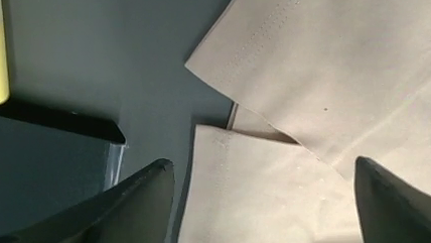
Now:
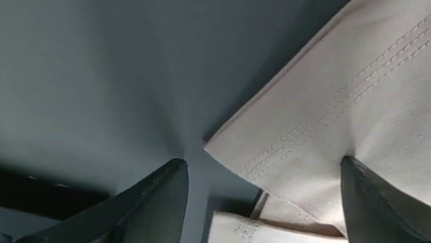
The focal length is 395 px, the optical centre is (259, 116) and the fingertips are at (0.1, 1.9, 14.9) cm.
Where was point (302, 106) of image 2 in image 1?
[253, 19]
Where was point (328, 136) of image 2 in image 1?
[275, 44]
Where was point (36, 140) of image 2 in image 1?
[57, 71]
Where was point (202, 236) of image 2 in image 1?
[189, 154]
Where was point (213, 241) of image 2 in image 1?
[197, 156]
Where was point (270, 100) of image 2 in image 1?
[230, 17]
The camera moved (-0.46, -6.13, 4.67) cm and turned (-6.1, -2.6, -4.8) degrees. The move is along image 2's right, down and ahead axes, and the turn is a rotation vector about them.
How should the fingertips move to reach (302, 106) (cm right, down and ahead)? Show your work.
Match in image 1: (253, 19)
Lens distortion: small
Without the rotation = (253, 19) rotated by (6.1, 2.6, 4.8) degrees = (281, -26)
Shift in y = -26 − 106 = -132 px
Pixels from centre = -26 − 116 = -142 px
Depth = (focal length × move down − pixels from centre × move ahead) / shift = (395 × (-6.13) − (-142) × 4.67) / (-132) = (-2421.35 − (-663.14)) / (-132) = -1758.21 / (-132) = 13.3 cm
Right of the camera = (x − centre x) × depth / focal length = (302 − 259) × 13.3 / 395 = 1.4 cm
Down from the camera = (y − centre y) × depth / focal length = (106 − 116) × 13.3 / 395 = -0.3 cm
Offset = (right, down, depth) − fingertips = (1.4, -0.3, 13.3) − (0.1, 1.9, 14.9) = (1.3, -2.2, -1.6) cm
Between the fingers? no
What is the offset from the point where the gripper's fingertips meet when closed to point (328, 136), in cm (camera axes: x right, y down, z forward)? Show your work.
Match in image 1: (275, 44)
Lens distortion: small
Without the rotation = (275, 44) rotated by (6.1, 2.6, 4.8) degrees = (302, 2)
Shift in y = 2 − 136 = -134 px
Pixels from centre = 2 − 116 = -114 px
Depth = (focal length × move down − pixels from centre × move ahead) / shift = (395 × (-6.13) − (-114) × 4.67) / (-134) = (-2421.35 − (-532.38)) / (-134) = -1888.97 / (-134) = 14.1 cm
Right of the camera = (x − centre x) × depth / focal length = (328 − 259) × 14.1 / 395 = 2.5 cm
Down from the camera = (y − centre y) × depth / focal length = (136 − 116) × 14.1 / 395 = 0.7 cm
Offset = (right, down, depth) − fingertips = (2.5, 0.7, 14.1) − (0.1, 1.9, 14.9) = (2.4, -1.2, -0.8) cm
Between the fingers? maybe
